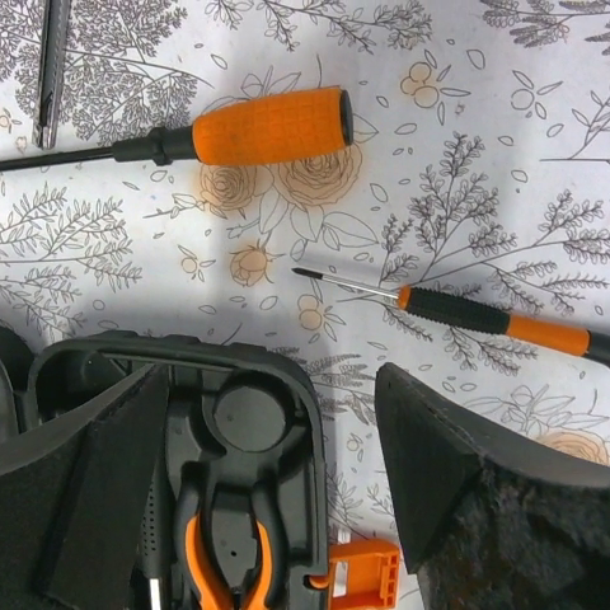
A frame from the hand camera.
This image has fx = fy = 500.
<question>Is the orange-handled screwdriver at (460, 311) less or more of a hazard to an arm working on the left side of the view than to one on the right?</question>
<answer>Less.</answer>
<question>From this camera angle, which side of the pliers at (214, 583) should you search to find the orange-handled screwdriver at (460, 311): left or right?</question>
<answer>Right.</answer>
